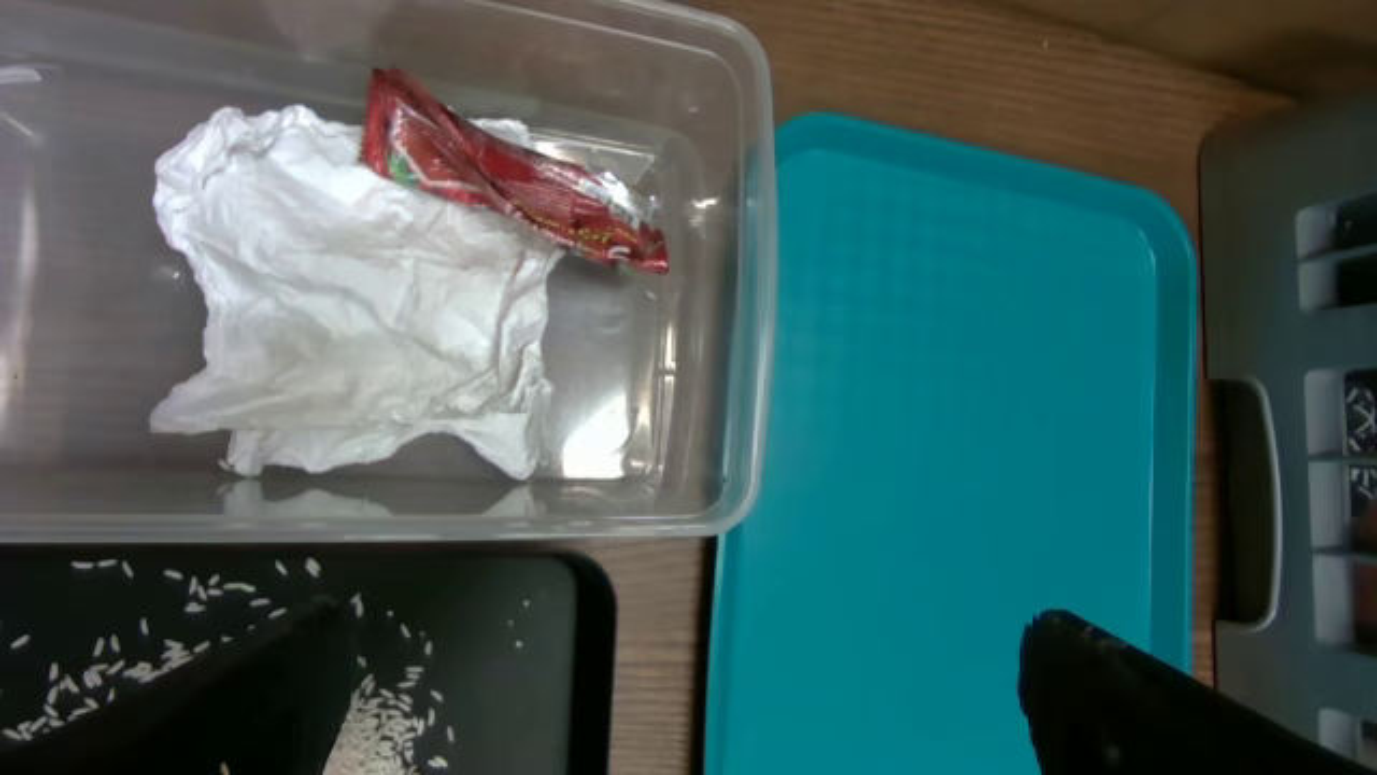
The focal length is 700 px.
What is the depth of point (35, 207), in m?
0.27
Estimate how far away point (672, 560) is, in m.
0.34
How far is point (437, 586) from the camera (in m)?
0.30
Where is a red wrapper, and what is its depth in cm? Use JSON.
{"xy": [427, 149], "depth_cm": 28.2}
